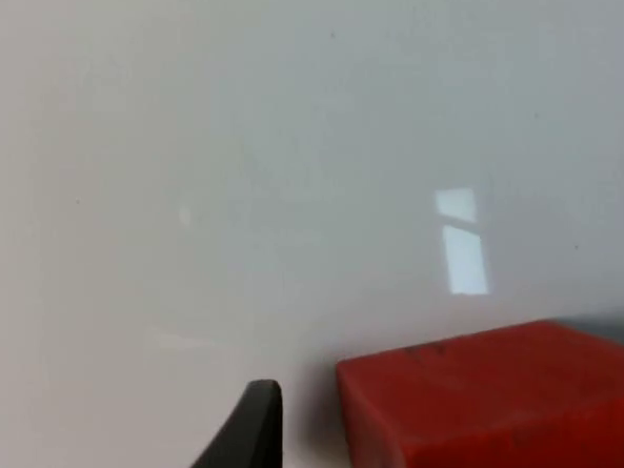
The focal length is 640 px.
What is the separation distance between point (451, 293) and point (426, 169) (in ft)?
0.094

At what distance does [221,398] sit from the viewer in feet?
0.452

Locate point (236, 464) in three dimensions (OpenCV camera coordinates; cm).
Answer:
(-0.9, 2.9, 8.1)

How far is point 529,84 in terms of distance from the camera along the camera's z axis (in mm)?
148

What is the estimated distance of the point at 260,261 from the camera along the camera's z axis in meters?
0.139

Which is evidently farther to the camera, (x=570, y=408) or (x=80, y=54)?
(x=80, y=54)

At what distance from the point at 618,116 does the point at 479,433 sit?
9.4 centimetres

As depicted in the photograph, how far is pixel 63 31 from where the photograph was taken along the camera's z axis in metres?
0.132

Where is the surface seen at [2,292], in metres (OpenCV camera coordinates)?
(-0.062, 0.012, 0.131)

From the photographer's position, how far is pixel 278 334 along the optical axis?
0.140 metres

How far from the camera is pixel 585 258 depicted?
0.496 ft

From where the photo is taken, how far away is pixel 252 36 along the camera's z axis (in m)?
0.138

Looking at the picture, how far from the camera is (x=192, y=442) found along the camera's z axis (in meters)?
0.137

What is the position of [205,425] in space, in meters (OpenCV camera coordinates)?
(-0.023, 0.041, 0.137)

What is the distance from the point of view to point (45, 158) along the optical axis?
0.132 meters

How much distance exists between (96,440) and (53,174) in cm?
5.5

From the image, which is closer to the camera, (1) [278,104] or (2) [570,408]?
(2) [570,408]

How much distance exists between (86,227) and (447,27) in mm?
89

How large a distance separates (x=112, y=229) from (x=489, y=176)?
0.084 meters

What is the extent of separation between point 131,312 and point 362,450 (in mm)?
55
